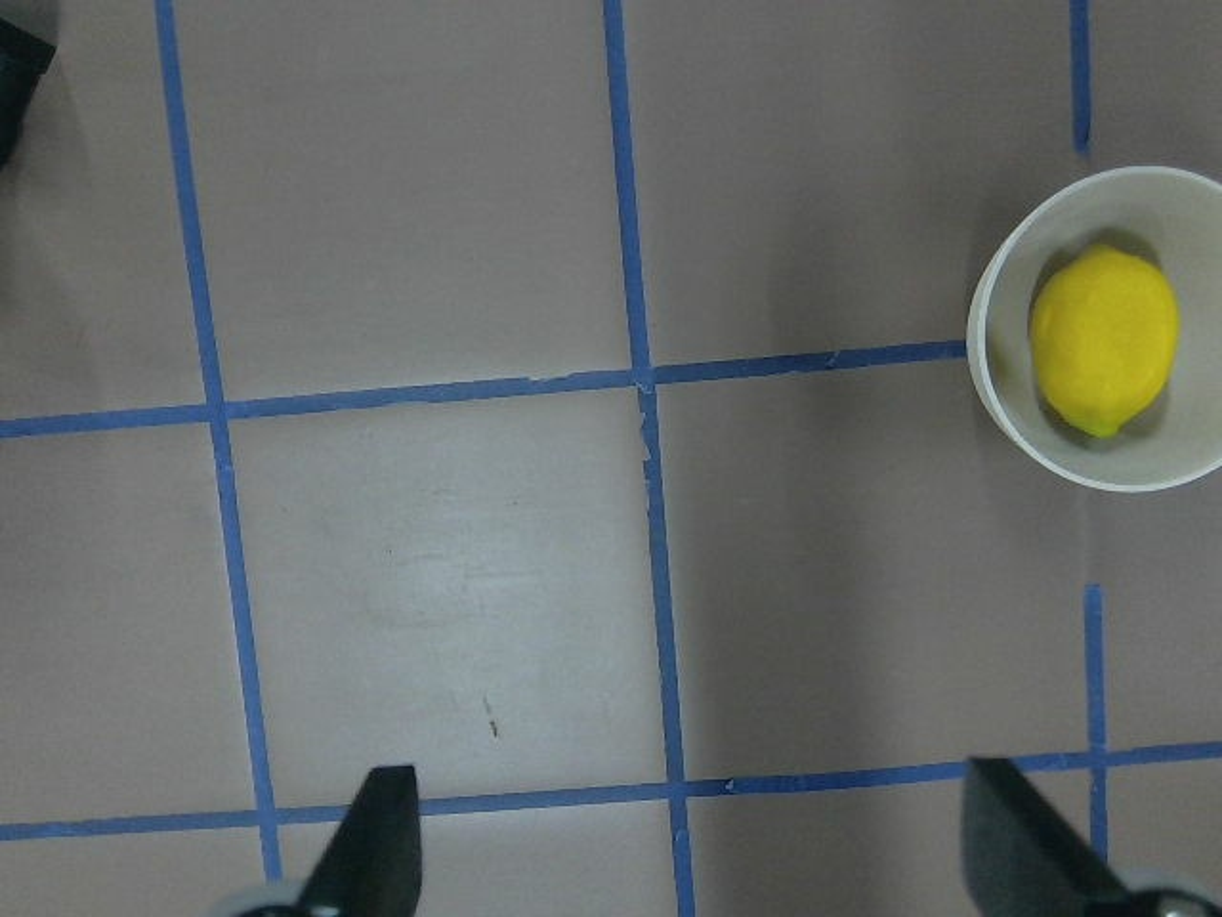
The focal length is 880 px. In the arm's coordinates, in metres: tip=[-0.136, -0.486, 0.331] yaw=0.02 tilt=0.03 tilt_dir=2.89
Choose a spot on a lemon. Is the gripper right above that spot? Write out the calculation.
Lemon: pixel (1104, 316)
Spot straight below the gripper: (655, 505)
Error right in the image ≈ 0.215 m
Error up in the image ≈ 0.099 m
Image right, in the arm's axes = (cos(yaw), sin(yaw)) = (cos(0.02), sin(0.02)) = (1.000, 0.020)
Image up, in the arm's axes = (-sin(yaw), cos(yaw)) = (-0.020, 1.000)
Move = error right * image right + error up * image up = 0.215 * (1.000, 0.020) + 0.099 * (-0.020, 1.000) = (0.213, 0.103) m
Target = tip + move = (-0.136, -0.486) + (0.213, 0.103) = (0.077, -0.383) m
Length of the move = sqrt(0.213^2 + 0.103^2) = 0.237 m
Lined up (within 0.02 m)? 0.237 >= 0.02, so no
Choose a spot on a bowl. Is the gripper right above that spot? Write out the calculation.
Bowl: pixel (1156, 211)
Spot straight below the gripper: (655, 505)
Error right in the image ≈ 0.245 m
Error up in the image ≈ 0.151 m
Image right, in the arm's axes = (cos(yaw), sin(yaw)) = (cos(0.02), sin(0.02)) = (1.000, 0.020)
Image up, in the arm's axes = (-sin(yaw), cos(yaw)) = (-0.020, 1.000)
Move = error right * image right + error up * image up = 0.245 * (1.000, 0.020) + 0.151 * (-0.020, 1.000) = (0.242, 0.156) m
Target = tip + move = (-0.136, -0.486) + (0.242, 0.156) = (0.106, -0.330) m
Length of the move = sqrt(0.242^2 + 0.156^2) = 0.288 m
Lined up (within 0.02 m)? 0.288 >= 0.02, so no
